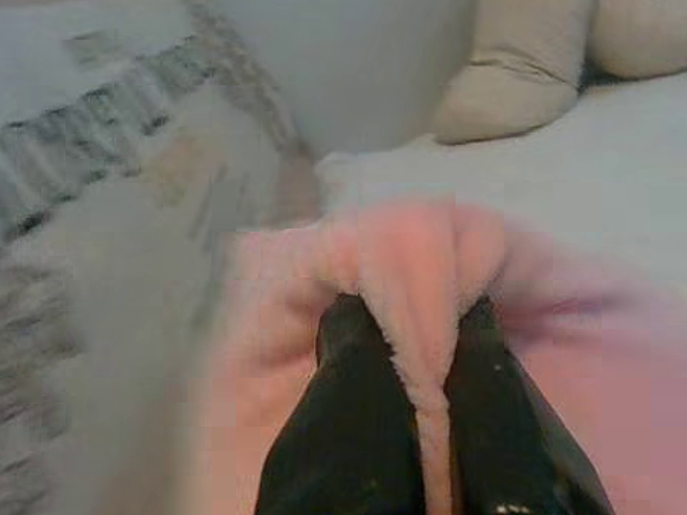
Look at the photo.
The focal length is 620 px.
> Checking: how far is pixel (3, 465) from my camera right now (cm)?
26.1 cm
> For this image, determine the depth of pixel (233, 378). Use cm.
12.0 cm
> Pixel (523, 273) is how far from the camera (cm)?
11.0 cm
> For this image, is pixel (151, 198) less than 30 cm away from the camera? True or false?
false
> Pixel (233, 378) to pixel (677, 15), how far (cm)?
104.5 cm
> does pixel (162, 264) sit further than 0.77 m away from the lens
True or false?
false
